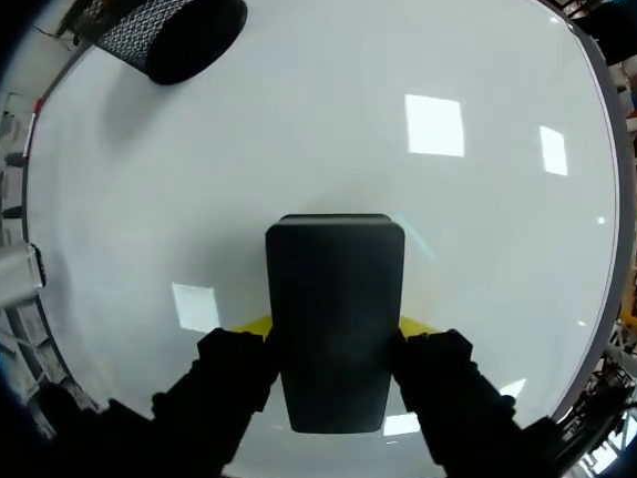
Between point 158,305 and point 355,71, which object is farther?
point 158,305

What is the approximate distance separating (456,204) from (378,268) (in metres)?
0.06

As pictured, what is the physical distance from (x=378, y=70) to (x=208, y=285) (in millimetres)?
148

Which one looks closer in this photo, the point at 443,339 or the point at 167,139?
the point at 443,339

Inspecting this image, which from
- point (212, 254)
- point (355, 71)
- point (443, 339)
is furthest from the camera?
point (212, 254)

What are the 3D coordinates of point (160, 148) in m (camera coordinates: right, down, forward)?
(-0.098, -0.054, 0.111)

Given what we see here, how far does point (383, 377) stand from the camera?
0.297 ft

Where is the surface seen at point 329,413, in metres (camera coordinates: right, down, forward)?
(0.004, 0.086, 0.092)

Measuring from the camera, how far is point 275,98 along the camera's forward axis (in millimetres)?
101

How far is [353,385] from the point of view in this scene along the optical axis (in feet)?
0.30

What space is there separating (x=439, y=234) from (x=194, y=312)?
0.15 meters

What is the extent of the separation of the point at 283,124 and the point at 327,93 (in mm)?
27

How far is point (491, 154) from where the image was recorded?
3.74 inches

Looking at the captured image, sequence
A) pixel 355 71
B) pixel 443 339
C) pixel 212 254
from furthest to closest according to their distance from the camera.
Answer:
pixel 212 254 > pixel 355 71 > pixel 443 339

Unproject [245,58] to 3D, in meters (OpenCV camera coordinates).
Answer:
(-0.043, -0.102, 0.099)

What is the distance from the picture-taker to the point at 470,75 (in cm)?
8.8

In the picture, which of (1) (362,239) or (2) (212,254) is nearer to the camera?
(1) (362,239)

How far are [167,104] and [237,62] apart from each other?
0.171 ft

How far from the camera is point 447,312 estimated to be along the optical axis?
0.11 metres

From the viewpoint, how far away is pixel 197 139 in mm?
108

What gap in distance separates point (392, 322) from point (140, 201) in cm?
15.9

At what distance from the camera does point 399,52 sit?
9.1 cm

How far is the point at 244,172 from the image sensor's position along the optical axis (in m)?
0.11
